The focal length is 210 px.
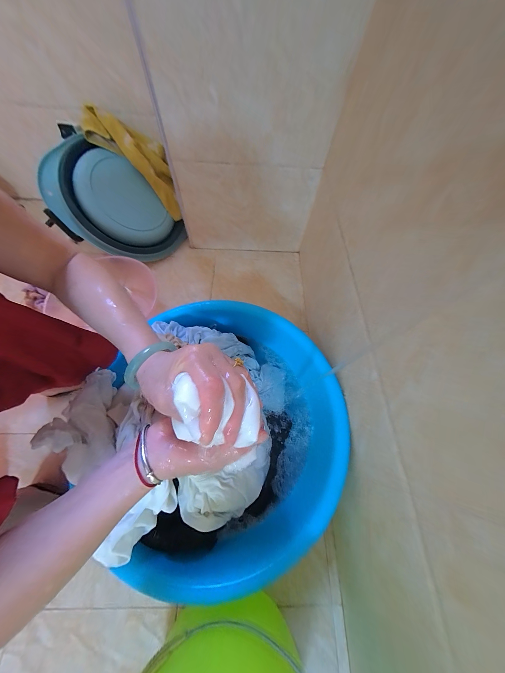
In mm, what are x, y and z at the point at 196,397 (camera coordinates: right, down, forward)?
(-46, 49, 172)

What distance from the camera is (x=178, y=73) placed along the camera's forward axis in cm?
41.0

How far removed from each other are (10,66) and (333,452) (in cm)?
122.4

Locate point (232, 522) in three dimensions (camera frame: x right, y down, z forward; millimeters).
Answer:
(-38, 355, 405)

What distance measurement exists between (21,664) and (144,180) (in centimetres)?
110.8

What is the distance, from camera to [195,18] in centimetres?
35.8

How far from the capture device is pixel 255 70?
41.1 centimetres

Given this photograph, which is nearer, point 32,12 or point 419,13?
point 419,13

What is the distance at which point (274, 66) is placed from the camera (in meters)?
0.407

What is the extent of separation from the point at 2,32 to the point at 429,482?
1202mm

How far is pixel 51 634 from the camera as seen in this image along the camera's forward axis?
388mm

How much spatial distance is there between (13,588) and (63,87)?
1.020 meters

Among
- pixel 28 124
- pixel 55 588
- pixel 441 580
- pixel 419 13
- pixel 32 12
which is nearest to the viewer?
pixel 55 588

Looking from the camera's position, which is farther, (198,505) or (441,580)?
(198,505)

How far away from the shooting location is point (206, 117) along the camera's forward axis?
461mm

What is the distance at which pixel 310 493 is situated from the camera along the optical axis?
408 millimetres

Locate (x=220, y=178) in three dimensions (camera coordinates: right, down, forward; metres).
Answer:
(-0.087, -0.435, 0.586)

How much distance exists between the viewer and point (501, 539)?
0.169m

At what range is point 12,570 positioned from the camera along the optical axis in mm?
178

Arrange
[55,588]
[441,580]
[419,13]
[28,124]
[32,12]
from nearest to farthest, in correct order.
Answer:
[55,588] < [441,580] < [419,13] < [32,12] < [28,124]

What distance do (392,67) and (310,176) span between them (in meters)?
0.224

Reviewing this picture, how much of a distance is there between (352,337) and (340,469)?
25.1 cm
